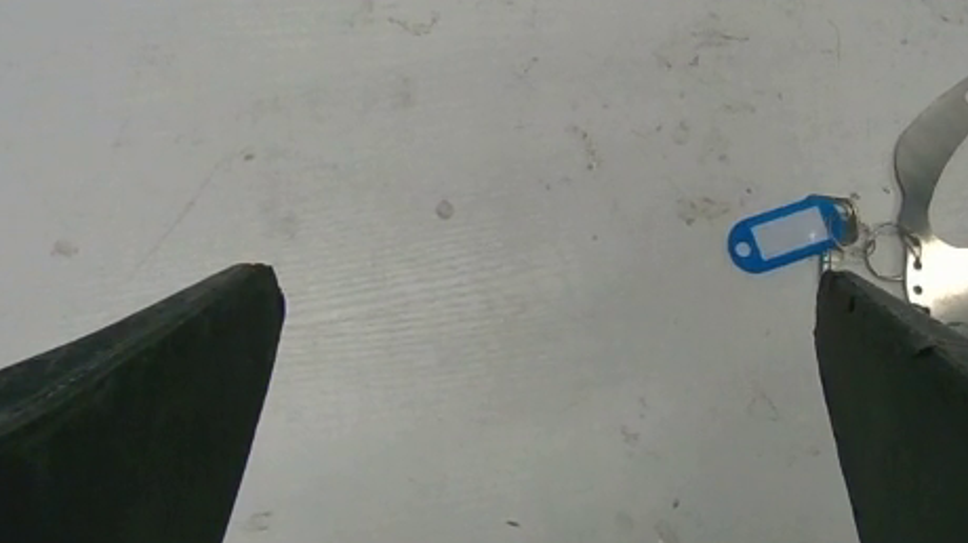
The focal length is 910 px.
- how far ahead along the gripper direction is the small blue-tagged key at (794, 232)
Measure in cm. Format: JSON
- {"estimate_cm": 13.5}
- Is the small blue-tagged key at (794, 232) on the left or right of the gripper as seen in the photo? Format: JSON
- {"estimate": "right"}
